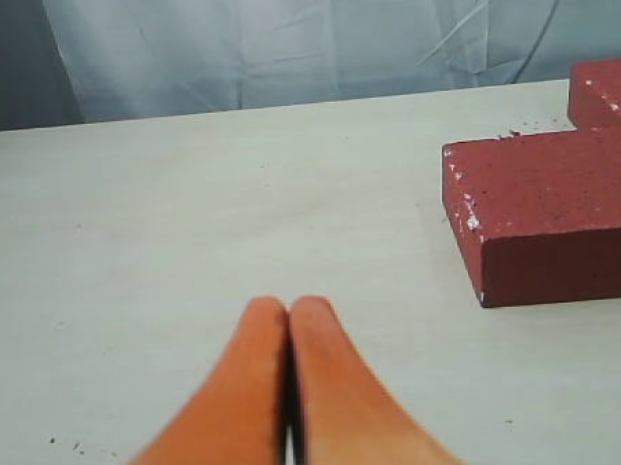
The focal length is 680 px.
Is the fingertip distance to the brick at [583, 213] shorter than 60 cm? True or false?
true
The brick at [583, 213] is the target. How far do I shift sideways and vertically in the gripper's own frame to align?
right 16.9 cm, down 8.6 cm
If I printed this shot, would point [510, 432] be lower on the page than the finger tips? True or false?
true
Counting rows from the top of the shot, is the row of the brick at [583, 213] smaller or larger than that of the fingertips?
smaller
